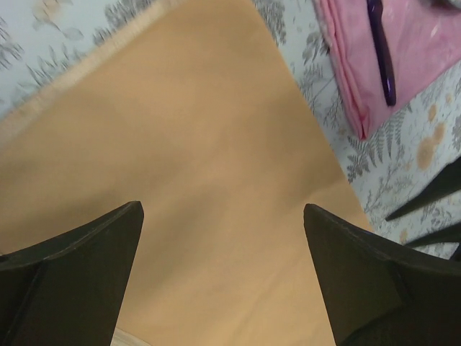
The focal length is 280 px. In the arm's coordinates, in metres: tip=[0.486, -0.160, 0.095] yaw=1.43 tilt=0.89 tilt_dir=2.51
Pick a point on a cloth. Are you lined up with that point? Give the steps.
Cloth: pixel (421, 30)
Where the gripper would land if lowered vertically: (175, 189)
Gap right in the picture ~ 0.297 m
Gap up in the picture ~ 0.164 m
Picture right, in the arm's axes = (cos(yaw), sin(yaw)) = (cos(1.43), sin(1.43)) = (0.140, 0.990)
Picture up, in the arm's axes = (-sin(yaw), cos(yaw)) = (-0.990, 0.140)
Move = gap right * picture right + gap up * picture up = 0.297 * (0.140, 0.990) + 0.164 * (-0.990, 0.140) = (-0.121, 0.317) m
Target = tip + move = (0.486, -0.160) + (-0.121, 0.317) = (0.365, 0.157) m
Distance to move = sqrt((-0.121)**2 + 0.317**2) = 0.339 m
Lined up (within 0.02 m)? 0.339 >= 0.02, so no
